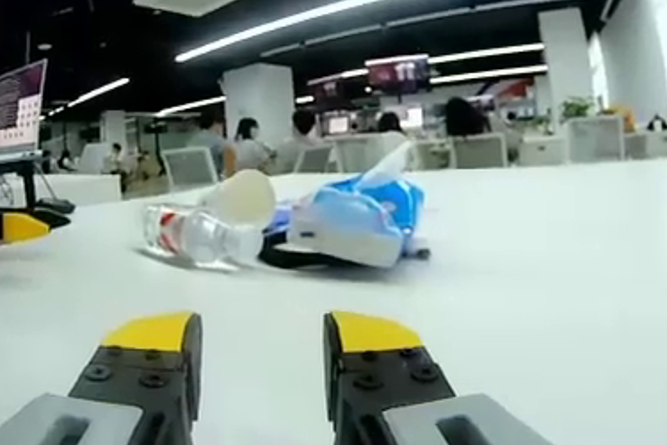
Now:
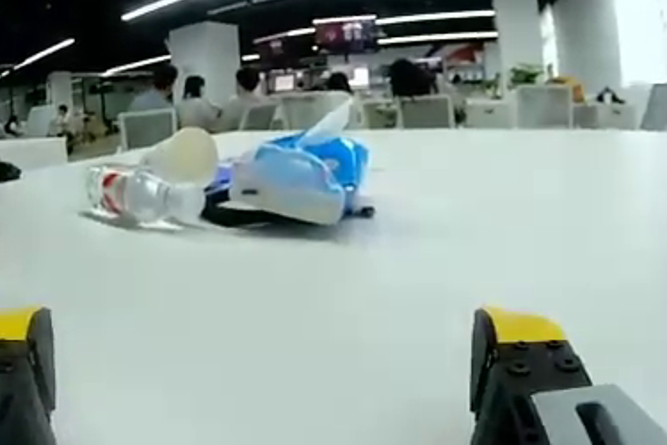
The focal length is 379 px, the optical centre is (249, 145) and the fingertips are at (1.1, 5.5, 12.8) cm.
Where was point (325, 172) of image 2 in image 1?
[382, 214]
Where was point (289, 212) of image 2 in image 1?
[346, 255]
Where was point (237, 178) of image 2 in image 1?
[295, 221]
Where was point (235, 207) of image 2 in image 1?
[293, 249]
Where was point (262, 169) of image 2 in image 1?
[320, 212]
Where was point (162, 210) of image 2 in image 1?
[219, 251]
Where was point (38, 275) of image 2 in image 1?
[93, 309]
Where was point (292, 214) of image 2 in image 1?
[349, 256]
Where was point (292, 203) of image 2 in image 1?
[349, 246]
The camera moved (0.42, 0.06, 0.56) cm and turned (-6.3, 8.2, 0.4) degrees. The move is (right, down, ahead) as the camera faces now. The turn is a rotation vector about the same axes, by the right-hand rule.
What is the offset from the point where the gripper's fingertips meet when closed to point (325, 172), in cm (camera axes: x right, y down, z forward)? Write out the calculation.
In image 1: (382, 214)
Lens distortion: small
Without the rotation = (382, 214) rotated by (6.3, -8.2, -0.4) degrees = (323, 169)
Disparity in y = 169 − 172 = -3 px, too small to triangulate
Depth by eye ≈ 30.2 cm
Right of the camera = (x − centre x) × depth ÷ focal length = (325 − 249) × 30.2 ÷ 379 = 6.1 cm
Down from the camera = (y − centre y) × depth ÷ focal length = (172 − 145) × 30.2 ÷ 379 = 2.2 cm
From the fingertips = (right, down, depth) − fingertips = (6.1, 2.2, 30.2) − (1.1, 5.5, 12.8) = (5.0, -3.3, 17.4) cm
If I closed now, would that point be between the fingertips? no
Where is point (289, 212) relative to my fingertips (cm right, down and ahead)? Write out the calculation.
In image 1: (346, 255)
Lens distortion: small
Without the rotation = (346, 255) rotated by (6.3, -8.2, -0.4) degrees = (289, 208)
Disparity in y = 208 − 212 = -4 px, too small to triangulate
Depth by eye ≈ 31.2 cm
Right of the camera = (x − centre x) × depth ÷ focal length = (289 − 249) × 31.2 ÷ 379 = 3.3 cm
Down from the camera = (y − centre y) × depth ÷ focal length = (212 − 145) × 31.2 ÷ 379 = 5.5 cm
From the fingertips = (right, down, depth) − fingertips = (3.3, 5.5, 31.2) − (1.1, 5.5, 12.8) = (2.2, 0.0, 18.4) cm
If I closed now, would that point be between the fingertips? no
